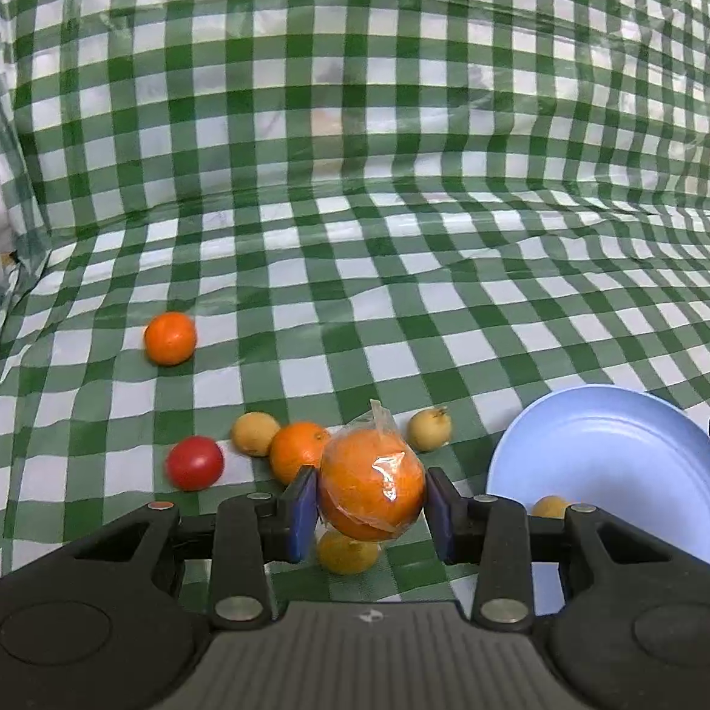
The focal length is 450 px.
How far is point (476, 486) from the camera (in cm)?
26.2
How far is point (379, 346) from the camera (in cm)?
33.5
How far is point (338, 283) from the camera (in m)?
0.382
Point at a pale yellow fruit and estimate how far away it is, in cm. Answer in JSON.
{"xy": [253, 432], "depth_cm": 25.3}
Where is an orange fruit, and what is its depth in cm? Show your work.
Location: (371, 476)
Endpoints: (371, 429), (371, 540)
Span in the image = 540 - 429 = 111 px
True span ≈ 3.6 cm
Depth = focal length · true span / span in the image = 450 · 3.6 / 111 = 14.6 cm
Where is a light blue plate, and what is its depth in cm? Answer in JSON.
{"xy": [614, 449], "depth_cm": 27.7}
